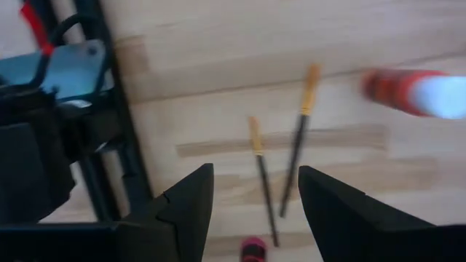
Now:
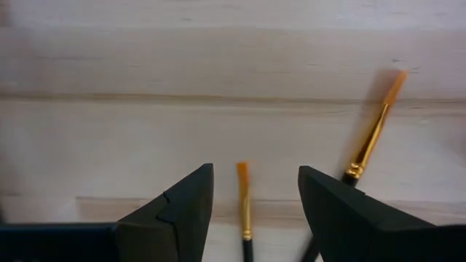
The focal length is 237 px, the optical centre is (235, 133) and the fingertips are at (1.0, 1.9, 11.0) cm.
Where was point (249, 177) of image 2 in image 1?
[257, 123]
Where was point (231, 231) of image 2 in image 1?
[249, 154]
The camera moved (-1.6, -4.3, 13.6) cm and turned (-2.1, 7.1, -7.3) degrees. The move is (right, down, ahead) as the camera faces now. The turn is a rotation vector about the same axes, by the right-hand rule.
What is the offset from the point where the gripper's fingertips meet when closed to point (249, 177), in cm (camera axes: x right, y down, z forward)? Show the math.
Same point in image 1: (257, 123)
Lens distortion: small
With the camera's turn undone = (257, 123) rotated by (2.1, -7.1, 7.3) degrees = (229, 115)
Shift in y = 115 − 177 = -62 px
Pixels from centre = 115 − 133 = -18 px
Depth = (focal length × move down − pixels from centre × move ahead) / shift = (237 × (-4.3) − (-18) × 13.6) / (-62) = (-1019.1 − (-244.8)) / (-62) = -774.3 / (-62) = 12.5 cm
Right of the camera = (x − centre x) × depth / focal length = (249 − 235) × 12.5 / 237 = 0.7 cm
Down from the camera = (y − centre y) × depth / focal length = (177 − 133) × 12.5 / 237 = 2.3 cm
Offset = (right, down, depth) − fingertips = (0.7, 2.3, 12.5) − (1.0, 1.9, 11.0) = (-0.3, 0.4, 1.5) cm
Would the fingertips close on that exact spot? maybe
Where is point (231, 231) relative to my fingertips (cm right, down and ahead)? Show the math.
Same point in image 1: (249, 154)
Lens distortion: small
With the camera's turn undone = (249, 154) rotated by (2.1, -7.1, 7.3) degrees = (217, 145)
Shift in y = 145 − 231 = -86 px
Pixels from centre = 145 − 133 = 12 px
Depth = (focal length × move down − pixels from centre × move ahead) / shift = (237 × (-4.3) − 12 × 13.6) / (-86) = (-1019.1 − 163.2) / (-86) = -1182.3 / (-86) = 13.7 cm
Right of the camera = (x − centre x) × depth / focal length = (231 − 235) × 13.7 / 237 = -0.2 cm
Down from the camera = (y − centre y) × depth / focal length = (231 − 133) × 13.7 / 237 = 5.7 cm
Offset = (right, down, depth) − fingertips = (-0.2, 5.7, 13.7) − (1.0, 1.9, 11.0) = (-1.2, 3.8, 2.7) cm
Would the fingertips close on that exact spot? no
